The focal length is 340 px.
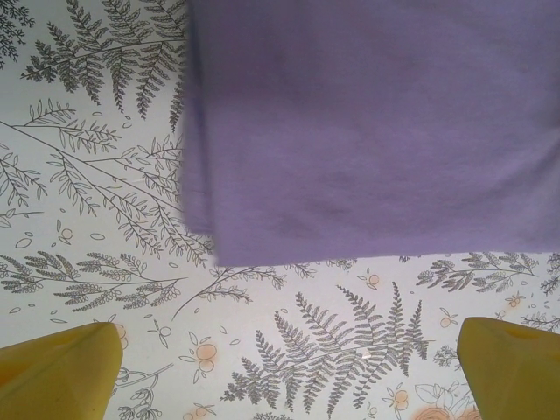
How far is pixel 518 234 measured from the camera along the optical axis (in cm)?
26.5

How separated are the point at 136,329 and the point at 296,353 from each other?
10.7cm

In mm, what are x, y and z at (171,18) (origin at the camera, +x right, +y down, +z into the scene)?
(-65, -111, 196)

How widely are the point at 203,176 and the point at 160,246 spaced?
5.1 cm

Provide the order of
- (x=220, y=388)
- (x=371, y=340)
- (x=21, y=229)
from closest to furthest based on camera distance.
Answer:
(x=21, y=229) < (x=220, y=388) < (x=371, y=340)

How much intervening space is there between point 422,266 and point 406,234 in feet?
0.095

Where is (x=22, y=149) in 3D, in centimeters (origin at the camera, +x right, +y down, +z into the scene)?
(-14.6, -3.4, 18.9)

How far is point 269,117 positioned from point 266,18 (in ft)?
0.195

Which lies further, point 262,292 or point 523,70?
point 523,70

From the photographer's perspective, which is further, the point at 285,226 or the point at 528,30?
the point at 528,30

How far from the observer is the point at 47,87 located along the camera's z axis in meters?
0.188

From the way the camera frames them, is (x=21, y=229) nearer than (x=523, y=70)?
Yes

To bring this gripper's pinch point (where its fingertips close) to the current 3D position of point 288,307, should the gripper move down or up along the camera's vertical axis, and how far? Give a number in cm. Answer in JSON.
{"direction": "down", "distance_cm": 3.2}

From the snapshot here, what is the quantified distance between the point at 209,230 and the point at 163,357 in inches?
3.49

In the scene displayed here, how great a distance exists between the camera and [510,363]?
2.90 inches

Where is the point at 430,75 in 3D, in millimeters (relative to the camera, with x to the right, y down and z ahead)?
(102, -93, 234)

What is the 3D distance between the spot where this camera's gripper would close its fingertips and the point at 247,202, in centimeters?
13.2

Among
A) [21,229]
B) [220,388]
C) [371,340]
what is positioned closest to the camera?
[21,229]

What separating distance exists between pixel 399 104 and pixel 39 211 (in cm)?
23.4

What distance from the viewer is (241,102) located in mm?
209

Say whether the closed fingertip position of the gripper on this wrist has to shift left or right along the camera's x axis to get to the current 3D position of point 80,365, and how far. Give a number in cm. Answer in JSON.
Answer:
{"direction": "left", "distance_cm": 4.8}

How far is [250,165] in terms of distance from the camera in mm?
214

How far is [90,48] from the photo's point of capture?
0.190 m

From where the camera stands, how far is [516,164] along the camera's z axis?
256 millimetres

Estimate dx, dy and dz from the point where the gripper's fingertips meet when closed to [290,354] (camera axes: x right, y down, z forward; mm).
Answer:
(4, 67, 144)

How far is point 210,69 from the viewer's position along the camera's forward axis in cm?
20.3

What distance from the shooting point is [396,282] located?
24.8 centimetres
